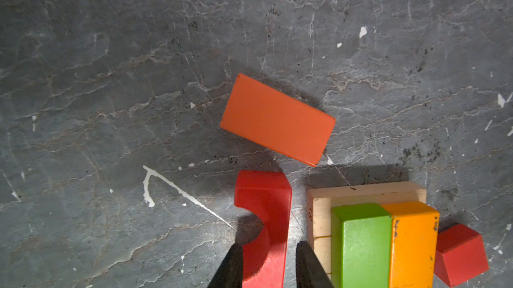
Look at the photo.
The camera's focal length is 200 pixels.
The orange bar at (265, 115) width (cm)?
2.8 centimeters
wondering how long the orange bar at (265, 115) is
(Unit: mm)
Approximately 59 millimeters.
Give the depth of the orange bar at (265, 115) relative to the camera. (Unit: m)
0.108 meters, roughly.
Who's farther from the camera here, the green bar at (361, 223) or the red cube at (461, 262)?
The red cube, I'd say.
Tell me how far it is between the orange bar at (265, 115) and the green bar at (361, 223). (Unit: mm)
It comes to 78 millimeters.
